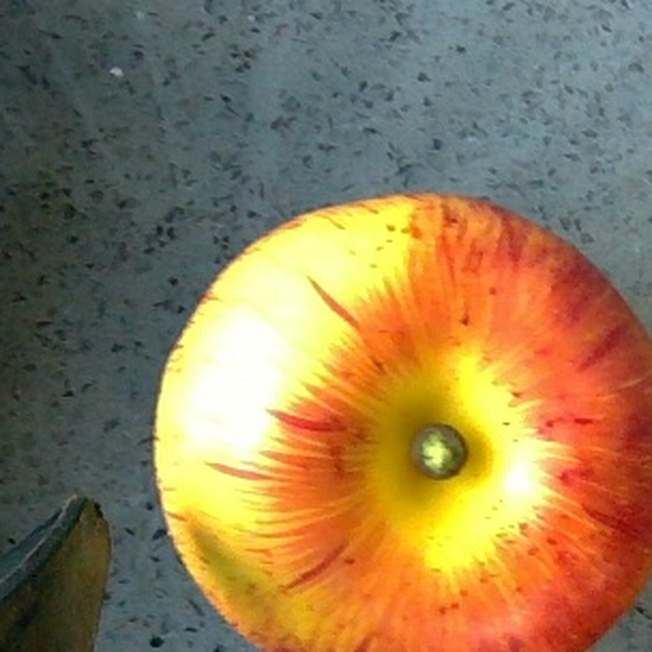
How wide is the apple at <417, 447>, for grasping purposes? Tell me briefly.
A gripper closing on the apple at <417, 447> needs an opening of about 6.7cm.
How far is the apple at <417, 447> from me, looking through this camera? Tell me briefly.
The camera sees the apple at <417, 447> at a depth of 10.6cm.
